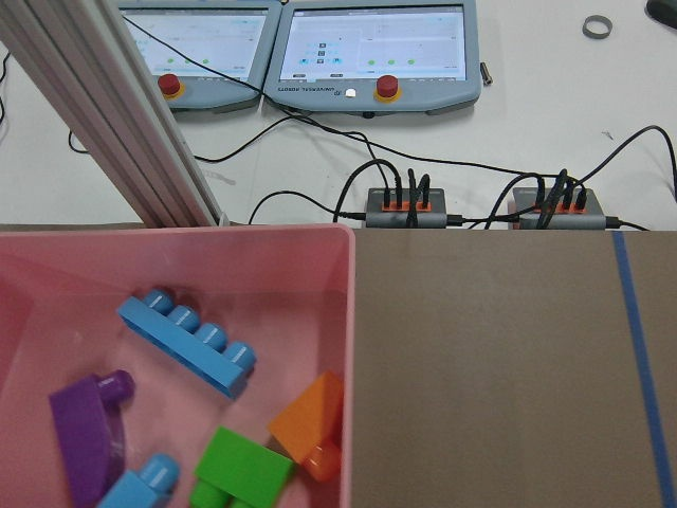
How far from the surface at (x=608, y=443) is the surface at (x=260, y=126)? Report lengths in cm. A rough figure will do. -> Around 56 cm.
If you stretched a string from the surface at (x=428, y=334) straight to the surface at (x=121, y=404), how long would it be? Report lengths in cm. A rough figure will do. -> Around 27 cm.
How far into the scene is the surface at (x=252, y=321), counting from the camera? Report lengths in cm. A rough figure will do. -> Around 44 cm.
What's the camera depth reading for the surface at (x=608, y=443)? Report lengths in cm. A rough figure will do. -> Around 37 cm.
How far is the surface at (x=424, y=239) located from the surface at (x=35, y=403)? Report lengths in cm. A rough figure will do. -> Around 37 cm.
